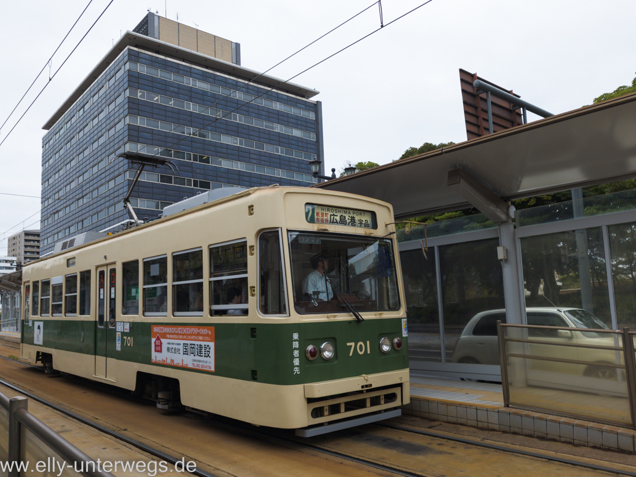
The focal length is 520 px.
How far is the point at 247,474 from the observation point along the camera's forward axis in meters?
5.09

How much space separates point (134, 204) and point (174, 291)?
44302 mm

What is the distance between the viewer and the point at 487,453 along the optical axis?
5510mm

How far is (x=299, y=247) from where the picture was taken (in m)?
5.91

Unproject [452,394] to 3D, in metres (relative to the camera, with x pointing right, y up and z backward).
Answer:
(1.95, -2.26, -7.56)

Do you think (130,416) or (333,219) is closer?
(333,219)

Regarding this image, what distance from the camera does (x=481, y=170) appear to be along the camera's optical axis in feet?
25.7

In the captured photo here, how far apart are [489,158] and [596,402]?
3.43m

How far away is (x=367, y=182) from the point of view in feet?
29.2

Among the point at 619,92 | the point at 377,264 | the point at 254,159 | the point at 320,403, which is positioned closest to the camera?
the point at 320,403

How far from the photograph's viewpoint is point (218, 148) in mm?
56968

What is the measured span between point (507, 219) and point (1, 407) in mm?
7452

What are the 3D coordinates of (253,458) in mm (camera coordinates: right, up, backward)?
(-696, -2371, -5629)

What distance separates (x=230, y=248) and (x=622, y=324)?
562cm

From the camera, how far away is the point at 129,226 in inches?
393

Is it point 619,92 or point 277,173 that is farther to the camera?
point 277,173

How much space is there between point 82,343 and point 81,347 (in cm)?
9

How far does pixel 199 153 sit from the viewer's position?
180ft

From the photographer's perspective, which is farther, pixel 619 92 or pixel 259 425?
pixel 619 92

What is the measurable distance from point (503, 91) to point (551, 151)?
4430 millimetres

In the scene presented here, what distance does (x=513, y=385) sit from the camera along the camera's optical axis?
640 centimetres

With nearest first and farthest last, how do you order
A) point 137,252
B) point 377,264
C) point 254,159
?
point 377,264 → point 137,252 → point 254,159

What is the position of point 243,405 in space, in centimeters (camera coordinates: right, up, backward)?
(-85, -189, -591)
